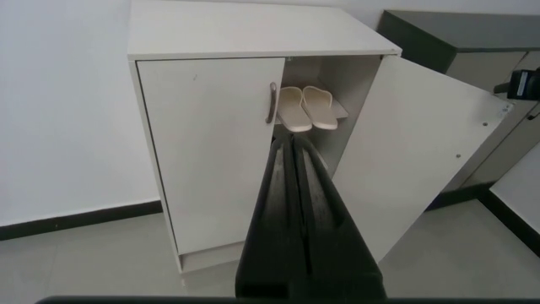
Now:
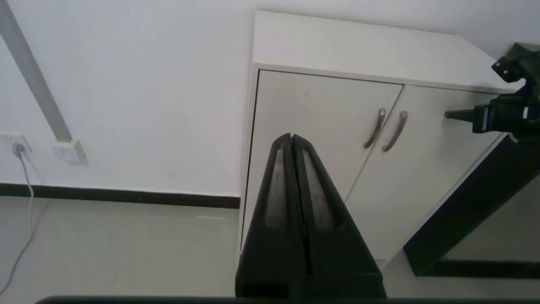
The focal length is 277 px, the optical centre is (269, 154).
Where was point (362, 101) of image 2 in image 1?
[251, 79]
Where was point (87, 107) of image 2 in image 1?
out of view
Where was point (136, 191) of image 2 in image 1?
[50, 218]
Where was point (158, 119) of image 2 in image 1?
[54, 134]
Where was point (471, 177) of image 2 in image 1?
hidden
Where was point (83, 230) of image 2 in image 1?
out of view
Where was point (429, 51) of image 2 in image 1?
[310, 25]
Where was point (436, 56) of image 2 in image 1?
[316, 28]
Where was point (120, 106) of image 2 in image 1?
out of view
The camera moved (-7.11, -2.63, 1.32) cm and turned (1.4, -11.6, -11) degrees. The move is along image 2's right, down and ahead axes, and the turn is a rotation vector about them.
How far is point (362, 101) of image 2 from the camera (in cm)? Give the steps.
Match in image 1: (251, 79)
Lens distortion: small
Corrected for the turn = (251, 79) rotated by (-1.4, 11.6, 11) degrees = (321, 89)
Shift in x = 321 - 362 = -41 px
Pixels from centre = 321 - 269 = 52 px
Depth = (focal length * move right - pixels from centre * move ahead) / shift = (277 * (-7.11) - 52 * 1.32) / (-41) = (-1969.47 - 68.64) / (-41) = -2038.11 / (-41) = 49.7 cm
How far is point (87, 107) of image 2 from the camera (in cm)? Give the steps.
Match in image 1: out of view, so can't triangulate
Depth by eye ~ 82.9 cm
